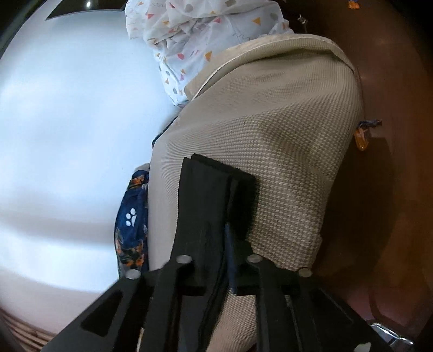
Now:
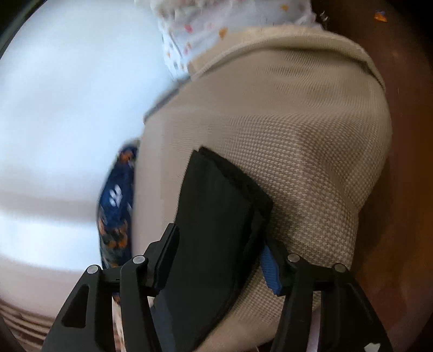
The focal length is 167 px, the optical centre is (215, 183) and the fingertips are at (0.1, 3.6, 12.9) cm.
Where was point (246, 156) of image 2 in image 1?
[226, 154]
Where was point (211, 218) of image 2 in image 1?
[204, 212]
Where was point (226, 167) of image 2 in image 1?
[210, 164]
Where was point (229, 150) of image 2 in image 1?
[213, 151]
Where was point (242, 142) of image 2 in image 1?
[223, 143]
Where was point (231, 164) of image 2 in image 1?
[214, 161]
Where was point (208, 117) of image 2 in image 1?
[199, 130]
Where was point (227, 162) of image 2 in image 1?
[212, 160]
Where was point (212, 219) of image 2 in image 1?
[205, 213]
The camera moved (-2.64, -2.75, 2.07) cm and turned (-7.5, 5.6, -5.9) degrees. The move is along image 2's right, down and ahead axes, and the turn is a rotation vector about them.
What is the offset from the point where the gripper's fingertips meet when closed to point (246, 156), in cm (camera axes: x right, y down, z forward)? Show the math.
Same point in image 1: (226, 154)
Lens distortion: small
With the camera's turn undone = (226, 154) rotated by (7.5, -5.6, 5.9) degrees = (214, 131)
Shift in x = 214 − 246 = -32 px
Pixels from centre = 214 − 215 = -1 px
Depth = (focal length × move right − pixels from centre × move ahead) ÷ shift = (167 × (-2.64) − (-1) × 2.07) ÷ (-32) = (-440.88 − (-2.07)) ÷ (-32) = -438.81 ÷ (-32) = 13.7 cm
Right of the camera = (x − centre x) × depth ÷ focal length = (246 − 215) × 13.7 ÷ 167 = 2.5 cm
Down from the camera = (y − centre y) × depth ÷ focal length = (156 − 183) × 13.7 ÷ 167 = -2.2 cm
From the fingertips = (right, down, depth) − fingertips = (2.5, -2.2, 13.7) − (0.1, 3.6, 12.9) = (2.4, -5.8, 0.8) cm
Between the fingers? no
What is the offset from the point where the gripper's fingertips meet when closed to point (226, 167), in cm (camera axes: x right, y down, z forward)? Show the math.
Same point in image 1: (210, 164)
Lens distortion: small
With the camera's turn undone = (210, 164) rotated by (7.5, -5.6, 5.9) degrees = (196, 140)
Shift in x = 196 − 226 = -30 px
Pixels from centre = 196 − 215 = -19 px
Depth = (focal length × move right − pixels from centre × move ahead) ÷ shift = (167 × (-2.64) − (-19) × 2.07) ÷ (-30) = (-440.88 − (-39.33)) ÷ (-30) = -401.55 ÷ (-30) = 13.4 cm
Right of the camera = (x − centre x) × depth ÷ focal length = (226 − 215) × 13.4 ÷ 167 = 0.9 cm
Down from the camera = (y − centre y) × depth ÷ focal length = (167 − 183) × 13.4 ÷ 167 = -1.3 cm
From the fingertips = (right, down, depth) − fingertips = (0.9, -1.3, 13.4) − (0.1, 3.6, 12.9) = (0.8, -4.9, 0.5) cm
Between the fingers? no
